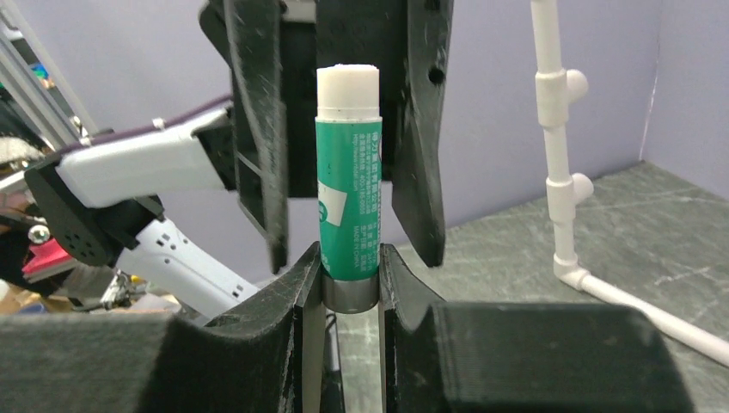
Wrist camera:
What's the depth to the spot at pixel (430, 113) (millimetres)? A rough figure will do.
About 154mm
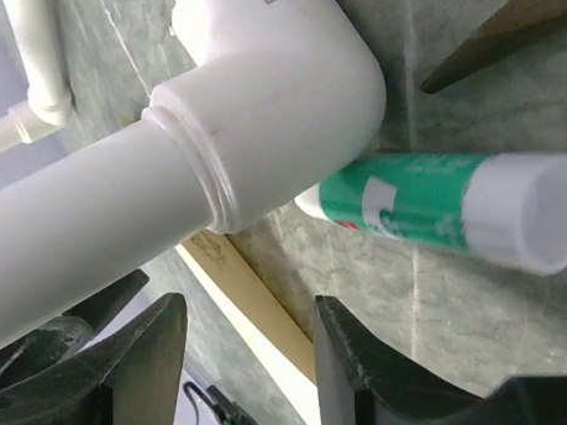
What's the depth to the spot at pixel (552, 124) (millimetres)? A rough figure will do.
About 94mm
